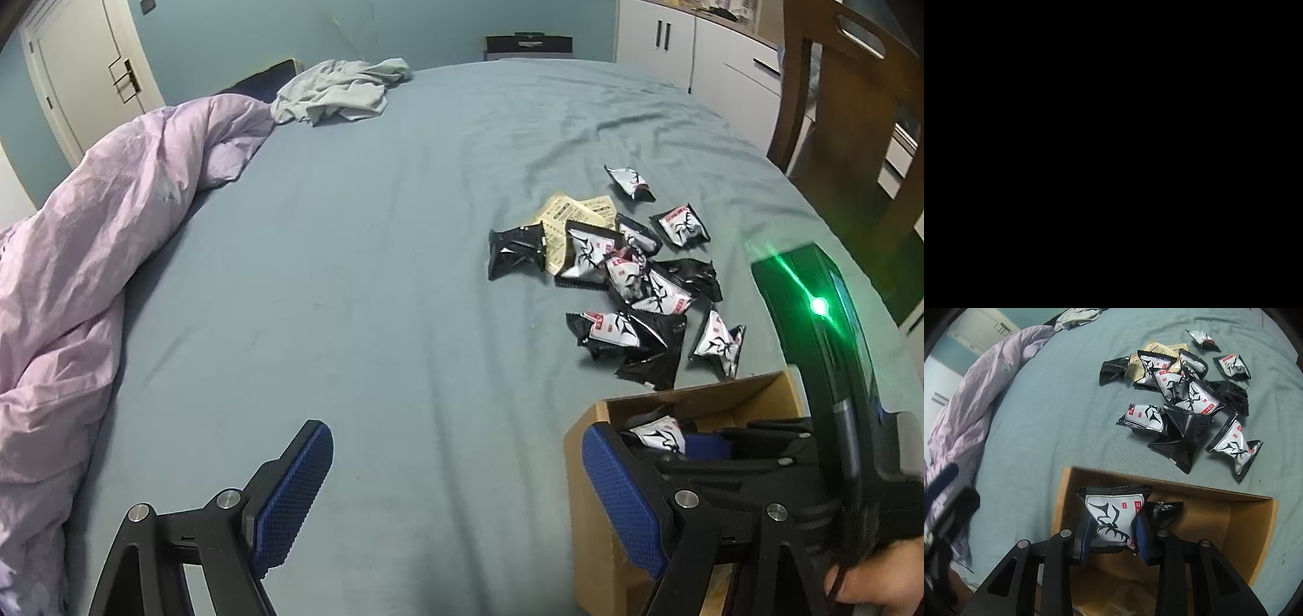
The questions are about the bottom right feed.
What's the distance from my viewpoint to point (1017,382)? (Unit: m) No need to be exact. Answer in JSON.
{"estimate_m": 0.43}
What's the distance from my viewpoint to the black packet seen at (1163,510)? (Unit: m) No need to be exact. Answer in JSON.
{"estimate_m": 0.13}
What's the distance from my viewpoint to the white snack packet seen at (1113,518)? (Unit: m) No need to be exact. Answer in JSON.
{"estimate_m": 0.10}
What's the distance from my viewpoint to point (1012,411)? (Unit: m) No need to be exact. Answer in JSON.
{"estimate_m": 0.36}
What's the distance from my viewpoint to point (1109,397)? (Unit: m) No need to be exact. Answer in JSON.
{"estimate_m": 0.24}
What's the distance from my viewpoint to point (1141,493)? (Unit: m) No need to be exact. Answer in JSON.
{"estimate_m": 0.11}
